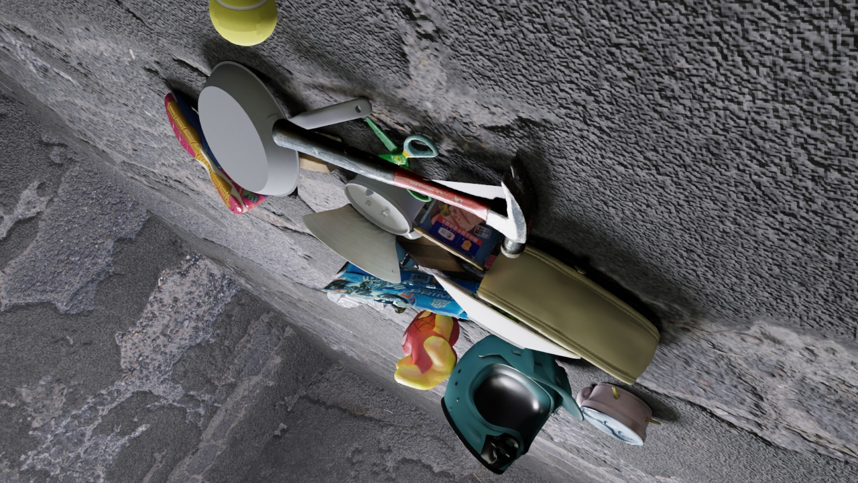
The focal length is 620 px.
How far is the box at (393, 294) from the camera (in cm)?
102.2
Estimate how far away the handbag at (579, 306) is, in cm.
78.5
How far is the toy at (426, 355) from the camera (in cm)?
119.8
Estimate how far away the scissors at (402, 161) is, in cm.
72.6
